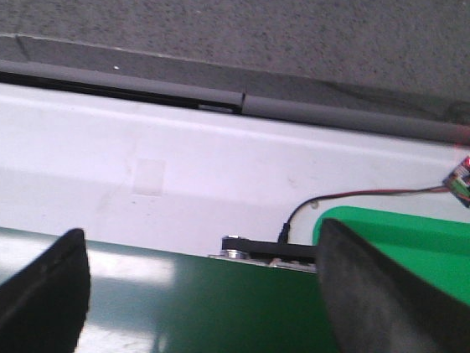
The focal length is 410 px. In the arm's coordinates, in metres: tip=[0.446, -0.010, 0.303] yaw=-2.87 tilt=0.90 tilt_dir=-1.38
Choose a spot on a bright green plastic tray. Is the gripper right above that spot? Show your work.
Bright green plastic tray: pixel (431, 247)
Spot straight below the gripper: (182, 336)
Error right in the picture ≈ 0.236 m
Error up in the picture ≈ 0.081 m
Picture right, in the arm's axes = (cos(yaw), sin(yaw)) = (cos(-2.87), sin(-2.87)) = (-0.963, -0.268)
Picture up, in the arm's axes = (-sin(yaw), cos(yaw)) = (0.268, -0.963)
Move = error right * picture right + error up * picture up = 0.236 * (-0.963, -0.268) + 0.081 * (0.268, -0.963) = (-0.206, -0.141) m
Goal = tip + move = (0.446, -0.010) + (-0.206, -0.141) = (0.240, -0.151) m
Length of the move = sqrt((-0.206)^2 + (-0.141)^2) = 0.250 m
Lined up (within 0.02 m)? 0.250 >= 0.02, so no
